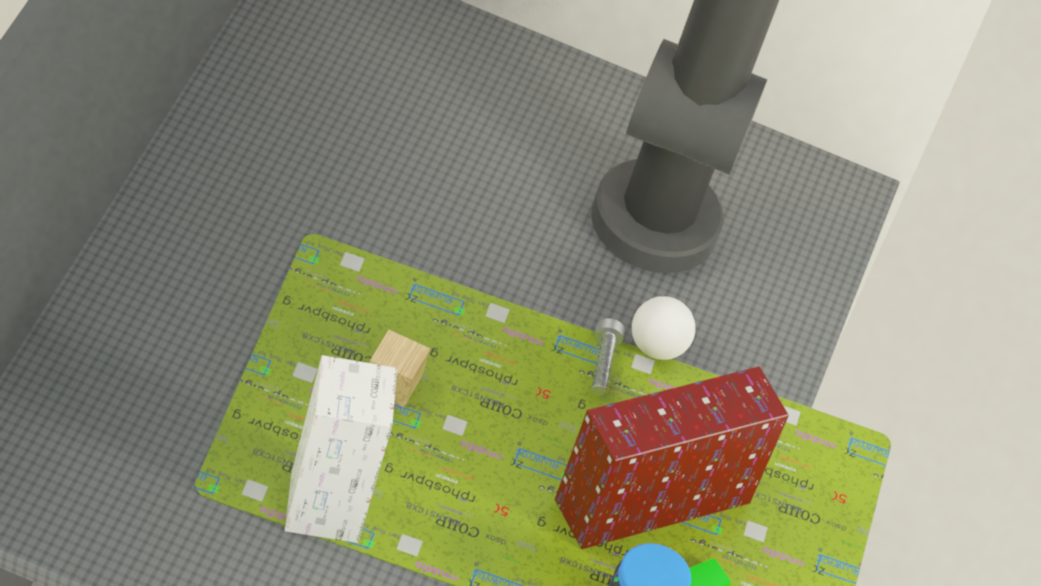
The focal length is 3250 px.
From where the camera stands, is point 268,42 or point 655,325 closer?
point 655,325

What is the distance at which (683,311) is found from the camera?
3.418 metres

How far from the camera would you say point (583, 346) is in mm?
3442

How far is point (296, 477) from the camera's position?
317.6 cm

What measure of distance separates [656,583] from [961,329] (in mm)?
1414

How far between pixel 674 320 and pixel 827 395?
0.959 meters

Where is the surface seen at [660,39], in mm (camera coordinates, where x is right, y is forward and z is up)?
(158, 3673, 287)

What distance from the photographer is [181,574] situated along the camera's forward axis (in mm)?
3155

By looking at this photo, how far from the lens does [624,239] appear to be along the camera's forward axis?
11.515 feet

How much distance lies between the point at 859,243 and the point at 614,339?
13.96 inches

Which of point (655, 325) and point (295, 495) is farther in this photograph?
point (655, 325)

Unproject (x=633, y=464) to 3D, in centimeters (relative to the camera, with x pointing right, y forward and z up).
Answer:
(11.0, 317.8, -16.7)

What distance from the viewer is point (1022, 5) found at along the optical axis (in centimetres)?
490.0

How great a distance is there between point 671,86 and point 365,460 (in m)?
0.551

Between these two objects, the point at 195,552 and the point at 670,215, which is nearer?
the point at 195,552

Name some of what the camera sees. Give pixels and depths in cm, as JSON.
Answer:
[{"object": "bolt", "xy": [607, 341], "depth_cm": 342.3}, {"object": "cube", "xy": [404, 361], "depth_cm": 331.8}]

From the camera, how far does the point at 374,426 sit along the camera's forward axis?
3.076 m

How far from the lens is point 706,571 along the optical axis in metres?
3.265
